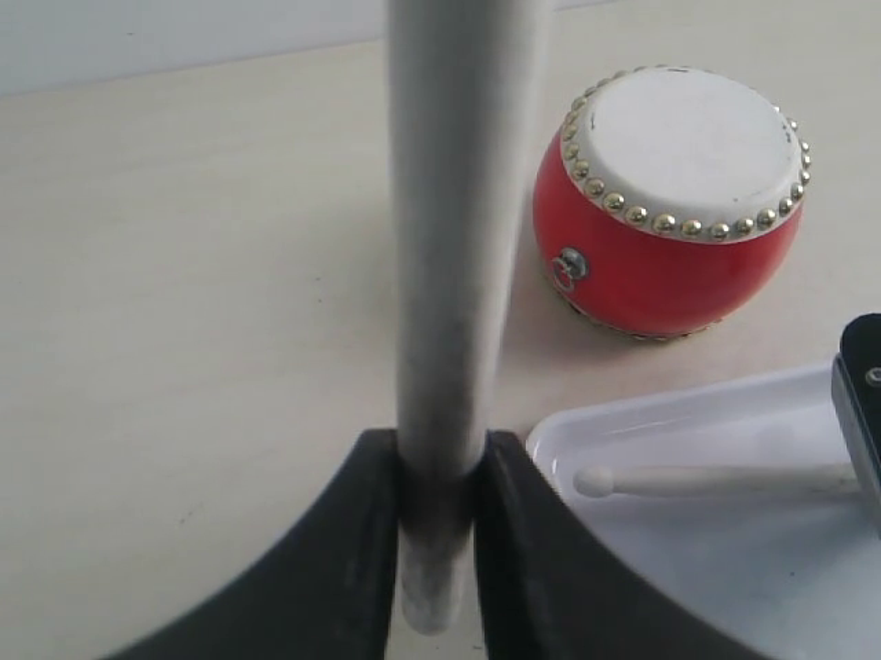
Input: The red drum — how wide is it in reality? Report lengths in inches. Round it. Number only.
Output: 5
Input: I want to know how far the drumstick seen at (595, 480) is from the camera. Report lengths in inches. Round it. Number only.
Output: 14
